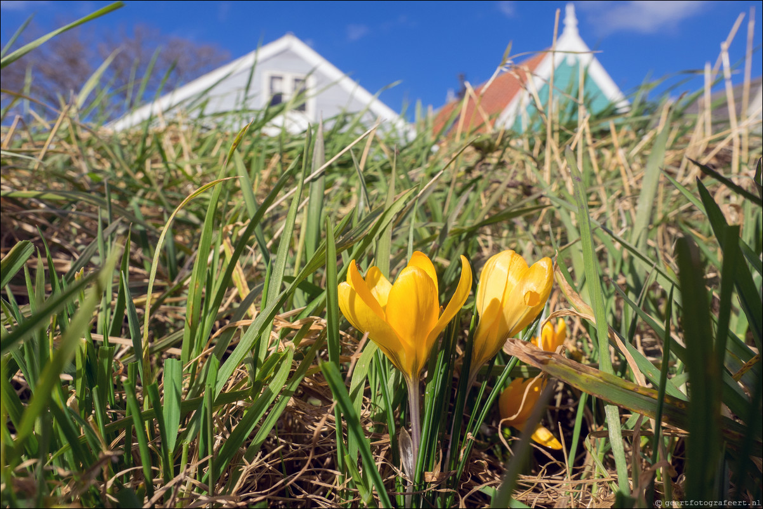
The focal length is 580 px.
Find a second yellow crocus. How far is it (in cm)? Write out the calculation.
Pixel: (507, 301)
Edges: (472, 377), (544, 258)
Size in the image = √((544 − 472)² + (377 − 258)²) = 139 px
Real size ≈ 5.0 cm
Distance = focal length × real size / size in the image = 580 × 5.0 / 139 = 20.9 cm
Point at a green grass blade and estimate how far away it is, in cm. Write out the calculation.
Pixel: (598, 316)
Edges: (567, 148), (626, 493)
Size in the image = √((626 − 567)² + (493 − 148)²) = 350 px
Real size ≈ 12.3 cm
Distance = focal length × real size / size in the image = 580 × 12.3 / 350 = 20.4 cm
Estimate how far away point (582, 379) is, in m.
0.20
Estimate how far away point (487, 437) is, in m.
0.24
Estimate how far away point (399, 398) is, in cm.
22.5
